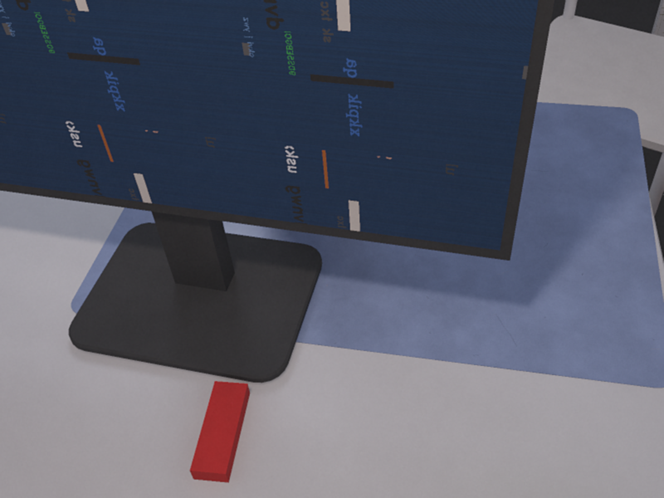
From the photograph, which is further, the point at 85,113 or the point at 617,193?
the point at 617,193

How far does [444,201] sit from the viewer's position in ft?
1.808

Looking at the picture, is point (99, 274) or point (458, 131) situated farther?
point (99, 274)

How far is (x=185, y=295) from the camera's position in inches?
28.41

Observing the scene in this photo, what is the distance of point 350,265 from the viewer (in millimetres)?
749

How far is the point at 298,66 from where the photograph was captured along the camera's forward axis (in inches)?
19.52

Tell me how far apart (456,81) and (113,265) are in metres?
0.435

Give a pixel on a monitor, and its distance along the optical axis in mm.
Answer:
(264, 149), 559 mm

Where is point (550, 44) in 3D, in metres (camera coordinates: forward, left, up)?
(1.832, -0.548, 0.513)

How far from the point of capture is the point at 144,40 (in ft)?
1.680

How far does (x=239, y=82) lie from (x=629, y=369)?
16.39 inches

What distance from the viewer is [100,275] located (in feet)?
2.448

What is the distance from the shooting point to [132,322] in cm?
70.2

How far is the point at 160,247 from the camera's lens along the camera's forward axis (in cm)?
76.9

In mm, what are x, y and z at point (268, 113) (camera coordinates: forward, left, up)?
(532, 46, 99)

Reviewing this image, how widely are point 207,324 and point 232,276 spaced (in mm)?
61

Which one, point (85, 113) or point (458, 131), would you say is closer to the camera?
point (458, 131)

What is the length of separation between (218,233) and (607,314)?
1.219 feet
